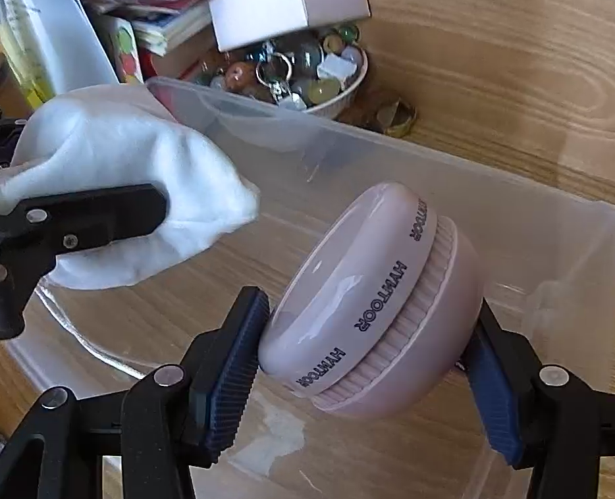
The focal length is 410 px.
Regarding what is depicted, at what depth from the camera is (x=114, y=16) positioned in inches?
8.03

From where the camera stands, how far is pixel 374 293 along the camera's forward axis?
79mm

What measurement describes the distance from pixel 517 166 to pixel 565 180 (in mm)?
37

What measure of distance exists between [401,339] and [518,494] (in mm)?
133

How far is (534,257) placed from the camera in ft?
0.559

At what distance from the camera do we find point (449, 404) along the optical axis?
0.172m

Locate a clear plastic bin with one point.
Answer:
(582, 273)

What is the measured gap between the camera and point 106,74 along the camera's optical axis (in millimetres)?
229

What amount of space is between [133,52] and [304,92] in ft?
0.365

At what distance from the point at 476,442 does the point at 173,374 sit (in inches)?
5.63

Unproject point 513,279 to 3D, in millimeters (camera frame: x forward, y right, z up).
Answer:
(190, 105, -18)

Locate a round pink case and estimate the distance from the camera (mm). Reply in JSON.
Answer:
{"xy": [378, 307], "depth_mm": 79}

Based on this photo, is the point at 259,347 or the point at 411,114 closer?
the point at 259,347

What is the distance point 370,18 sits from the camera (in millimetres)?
237

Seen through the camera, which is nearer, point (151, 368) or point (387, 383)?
point (387, 383)

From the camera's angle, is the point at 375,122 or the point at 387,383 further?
the point at 375,122

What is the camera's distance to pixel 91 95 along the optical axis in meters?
0.130

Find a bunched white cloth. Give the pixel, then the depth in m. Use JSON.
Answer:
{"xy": [128, 181], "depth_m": 0.128}

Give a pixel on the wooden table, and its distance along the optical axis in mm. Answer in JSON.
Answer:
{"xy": [594, 76], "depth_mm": 179}

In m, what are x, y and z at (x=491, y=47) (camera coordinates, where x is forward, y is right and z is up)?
(0.207, 0.111, 0.122)

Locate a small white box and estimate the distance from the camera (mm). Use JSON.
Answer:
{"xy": [292, 6], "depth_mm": 182}

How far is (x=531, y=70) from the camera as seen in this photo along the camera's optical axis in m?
0.202
